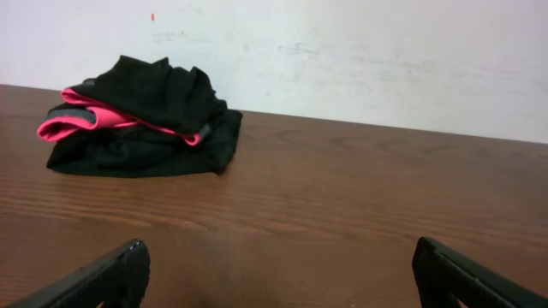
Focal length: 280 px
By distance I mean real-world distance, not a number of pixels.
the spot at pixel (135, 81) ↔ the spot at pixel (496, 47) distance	68.6 centimetres
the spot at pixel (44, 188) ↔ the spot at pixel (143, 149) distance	12.5 centimetres
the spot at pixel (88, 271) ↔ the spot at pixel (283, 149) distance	43.7 centimetres
